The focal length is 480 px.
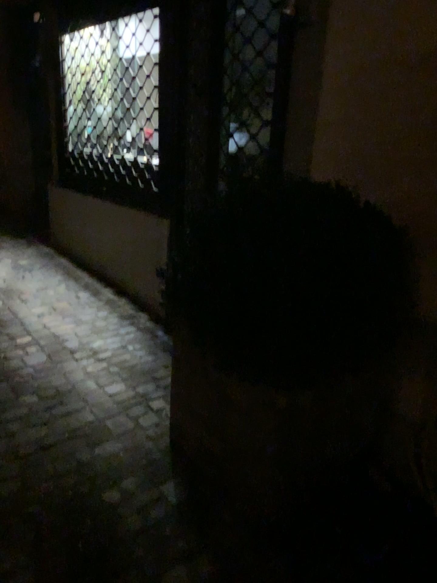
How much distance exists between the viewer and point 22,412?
210 cm

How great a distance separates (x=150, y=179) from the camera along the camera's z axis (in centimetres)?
306

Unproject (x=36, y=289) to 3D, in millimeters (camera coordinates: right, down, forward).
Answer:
(-1258, 29, 3332)

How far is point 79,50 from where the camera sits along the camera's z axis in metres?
3.53

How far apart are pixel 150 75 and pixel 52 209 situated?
2022 mm

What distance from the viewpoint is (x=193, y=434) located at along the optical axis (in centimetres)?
179

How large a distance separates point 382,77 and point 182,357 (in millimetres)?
1227

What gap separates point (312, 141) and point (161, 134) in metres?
1.10

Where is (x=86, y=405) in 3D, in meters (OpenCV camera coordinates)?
(-0.59, 0.54, 2.17)

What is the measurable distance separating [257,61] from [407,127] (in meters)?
0.84

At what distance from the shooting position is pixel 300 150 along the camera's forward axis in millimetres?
2080

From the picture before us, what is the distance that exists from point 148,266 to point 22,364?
103cm

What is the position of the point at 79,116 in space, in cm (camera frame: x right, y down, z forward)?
(-106, -129, 367)

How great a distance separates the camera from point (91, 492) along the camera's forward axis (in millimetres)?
1711

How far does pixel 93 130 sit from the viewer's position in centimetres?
358

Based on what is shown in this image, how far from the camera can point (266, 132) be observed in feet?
7.09

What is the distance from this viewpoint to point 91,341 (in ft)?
9.02

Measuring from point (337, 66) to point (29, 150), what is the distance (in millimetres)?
3207
